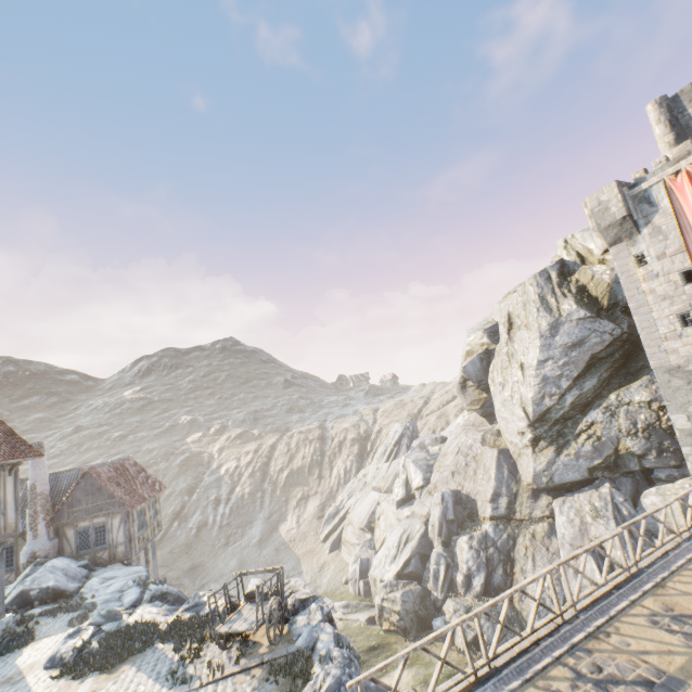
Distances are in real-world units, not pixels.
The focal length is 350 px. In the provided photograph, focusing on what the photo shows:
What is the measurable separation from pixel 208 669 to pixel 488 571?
19405 mm

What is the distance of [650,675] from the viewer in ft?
22.6

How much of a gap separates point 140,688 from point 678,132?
33299mm

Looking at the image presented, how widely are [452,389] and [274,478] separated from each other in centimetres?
3644

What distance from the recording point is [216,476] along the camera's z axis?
5540cm

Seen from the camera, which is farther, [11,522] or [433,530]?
[433,530]

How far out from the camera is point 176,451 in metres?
66.1

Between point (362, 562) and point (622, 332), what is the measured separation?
27381 mm

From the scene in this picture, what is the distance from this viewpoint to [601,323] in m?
20.2

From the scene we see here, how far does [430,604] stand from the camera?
23.5m

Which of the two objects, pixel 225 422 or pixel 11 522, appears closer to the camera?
pixel 11 522

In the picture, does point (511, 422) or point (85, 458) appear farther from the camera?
point (85, 458)

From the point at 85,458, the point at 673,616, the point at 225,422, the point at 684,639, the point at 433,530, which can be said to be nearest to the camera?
the point at 684,639

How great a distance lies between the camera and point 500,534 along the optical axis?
78.0 feet

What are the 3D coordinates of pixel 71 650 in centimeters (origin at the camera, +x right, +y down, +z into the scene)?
(-932, 1033, 1175)

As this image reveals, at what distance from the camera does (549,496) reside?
23187 millimetres

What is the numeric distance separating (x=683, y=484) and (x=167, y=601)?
83.2 ft

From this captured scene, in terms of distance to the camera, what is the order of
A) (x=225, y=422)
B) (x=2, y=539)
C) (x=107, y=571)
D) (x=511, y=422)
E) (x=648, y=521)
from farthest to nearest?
(x=225, y=422) > (x=511, y=422) > (x=107, y=571) > (x=648, y=521) > (x=2, y=539)

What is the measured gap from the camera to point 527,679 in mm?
7277

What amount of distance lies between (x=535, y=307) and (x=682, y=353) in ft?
27.2

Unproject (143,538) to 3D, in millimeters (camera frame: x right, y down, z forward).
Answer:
(-13716, 13092, 23508)

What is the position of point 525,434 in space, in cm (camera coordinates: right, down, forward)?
(1197, 594, 2315)

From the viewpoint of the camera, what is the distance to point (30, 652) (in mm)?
12746
